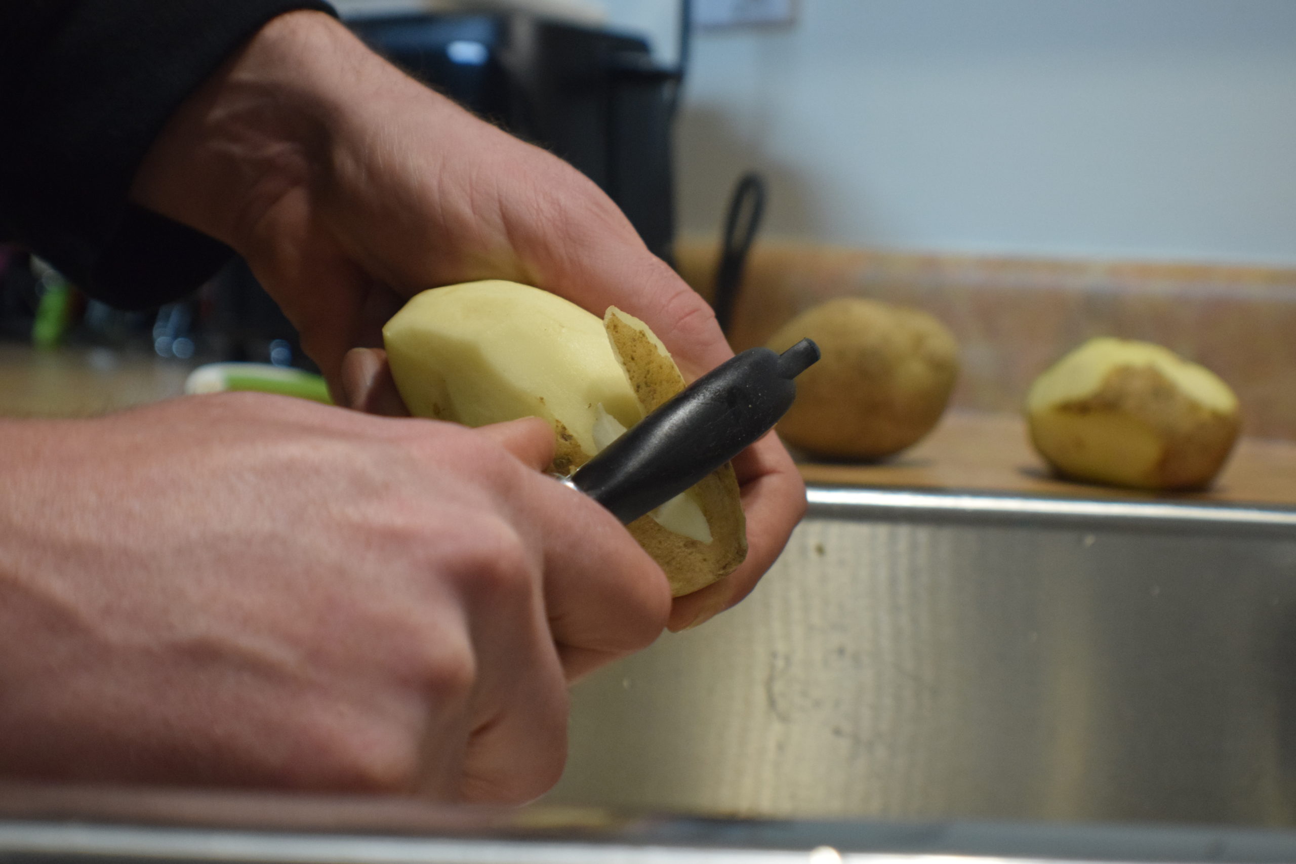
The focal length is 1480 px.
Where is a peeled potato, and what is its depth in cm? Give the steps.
Position in the image: (564, 392)
Edges: (421, 293), (745, 536)
Apparent size = √((745 - 421)² + (536 - 293)²) = 405 px
Physical size ≈ 10.6 cm
Distance = focal length · physical size / apparent size = 1480 · 10.6 / 405 = 38.7 cm
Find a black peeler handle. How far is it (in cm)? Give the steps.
Position in the image: (696, 430)
Edges: (593, 498), (818, 347)
Apparent size = √((818 - 593)² + (498 - 347)²) = 271 px
Physical size ≈ 6.7 cm
Distance = focal length · physical size / apparent size = 1480 · 6.7 / 271 = 36.6 cm
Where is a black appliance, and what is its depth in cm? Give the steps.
Position in the image: (528, 103)
Edges: (209, 289), (683, 17)
Apparent size = √((683 - 209)² + (289 - 17)²) = 546 px
Physical size ≈ 28.5 cm
Distance = focal length · physical size / apparent size = 1480 · 28.5 / 546 = 77.3 cm
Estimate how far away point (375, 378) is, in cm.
41.7
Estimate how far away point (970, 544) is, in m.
0.513
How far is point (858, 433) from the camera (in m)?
0.620
